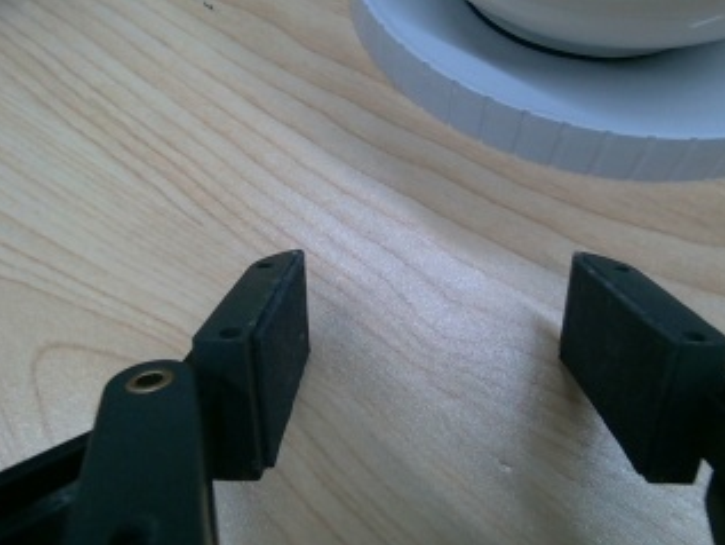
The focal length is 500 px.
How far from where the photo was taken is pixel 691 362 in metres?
0.062

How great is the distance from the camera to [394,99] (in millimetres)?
143

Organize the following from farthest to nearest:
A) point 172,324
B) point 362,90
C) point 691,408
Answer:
point 362,90 → point 172,324 → point 691,408

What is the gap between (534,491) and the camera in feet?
0.300

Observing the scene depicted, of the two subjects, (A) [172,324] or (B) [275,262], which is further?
(A) [172,324]

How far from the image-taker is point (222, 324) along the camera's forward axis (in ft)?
0.230

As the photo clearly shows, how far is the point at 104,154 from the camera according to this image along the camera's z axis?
0.139 m

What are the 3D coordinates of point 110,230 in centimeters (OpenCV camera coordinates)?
(-6.2, -1.0, 12.7)

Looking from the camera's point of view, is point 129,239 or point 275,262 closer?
point 275,262

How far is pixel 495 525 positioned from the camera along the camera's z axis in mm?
89

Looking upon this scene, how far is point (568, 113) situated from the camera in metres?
0.119

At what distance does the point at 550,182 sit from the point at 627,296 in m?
0.060

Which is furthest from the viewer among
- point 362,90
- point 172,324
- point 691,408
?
point 362,90

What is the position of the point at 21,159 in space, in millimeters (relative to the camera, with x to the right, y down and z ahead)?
(-92, -31, 140)

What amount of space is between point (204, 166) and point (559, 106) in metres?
0.093

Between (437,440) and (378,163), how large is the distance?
0.236ft

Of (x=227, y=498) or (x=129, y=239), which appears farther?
(x=129, y=239)

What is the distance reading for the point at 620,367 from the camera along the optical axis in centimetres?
7.3

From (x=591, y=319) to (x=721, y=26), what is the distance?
0.240 feet

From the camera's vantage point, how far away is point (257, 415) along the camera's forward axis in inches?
2.72

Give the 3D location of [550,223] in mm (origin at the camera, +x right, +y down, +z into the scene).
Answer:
(46, -12, 120)

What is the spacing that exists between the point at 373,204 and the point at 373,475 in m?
0.063

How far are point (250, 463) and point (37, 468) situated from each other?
0.026 meters
